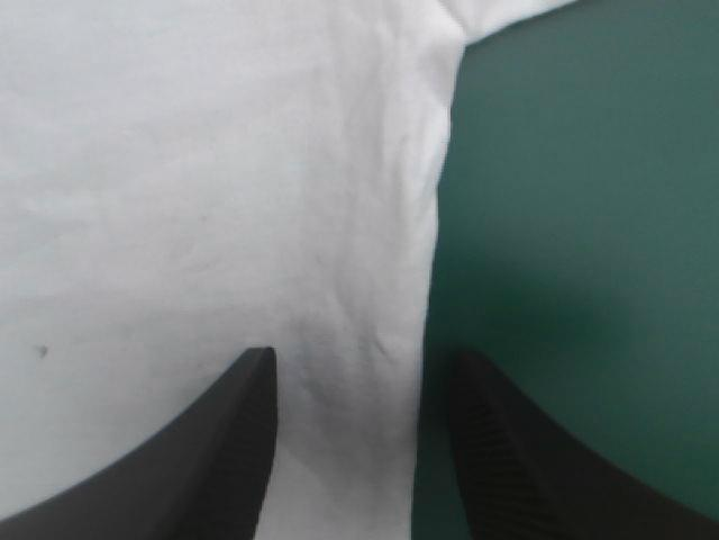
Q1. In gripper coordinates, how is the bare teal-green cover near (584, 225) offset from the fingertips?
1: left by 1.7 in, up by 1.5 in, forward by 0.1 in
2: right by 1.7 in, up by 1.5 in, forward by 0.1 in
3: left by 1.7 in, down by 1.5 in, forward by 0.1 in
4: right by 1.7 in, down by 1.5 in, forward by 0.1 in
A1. 2

